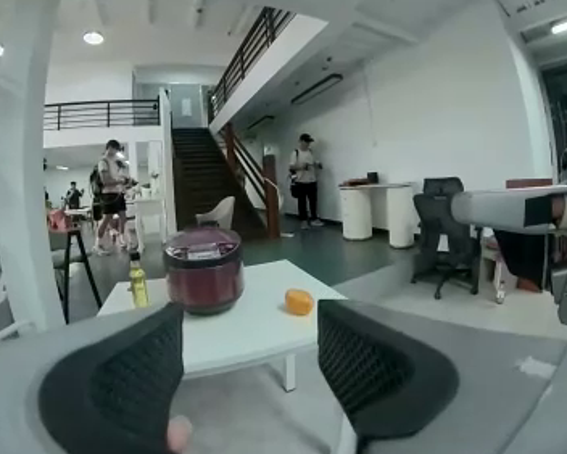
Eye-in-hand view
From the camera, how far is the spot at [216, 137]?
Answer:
586.3 cm
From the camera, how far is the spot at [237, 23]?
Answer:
510.7 cm
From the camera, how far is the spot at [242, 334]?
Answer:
62.2 cm
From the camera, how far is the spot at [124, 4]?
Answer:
335.3 cm
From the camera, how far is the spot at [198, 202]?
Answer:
412.0 cm
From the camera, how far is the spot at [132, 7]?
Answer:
354.2 cm
